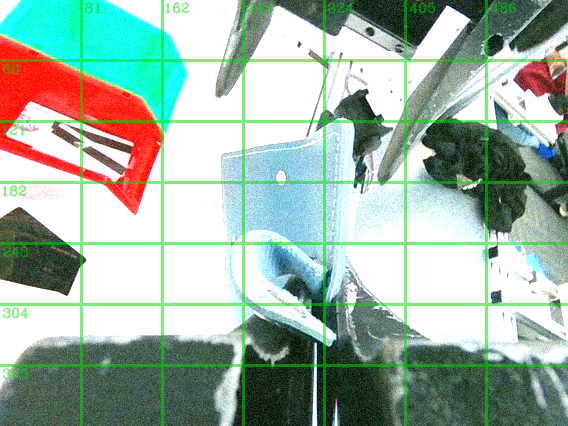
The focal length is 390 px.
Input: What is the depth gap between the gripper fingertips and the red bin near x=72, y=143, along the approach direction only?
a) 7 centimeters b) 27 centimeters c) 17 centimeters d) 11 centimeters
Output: b
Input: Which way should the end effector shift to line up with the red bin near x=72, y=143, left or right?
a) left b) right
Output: a
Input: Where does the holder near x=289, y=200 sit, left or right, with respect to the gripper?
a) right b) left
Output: b
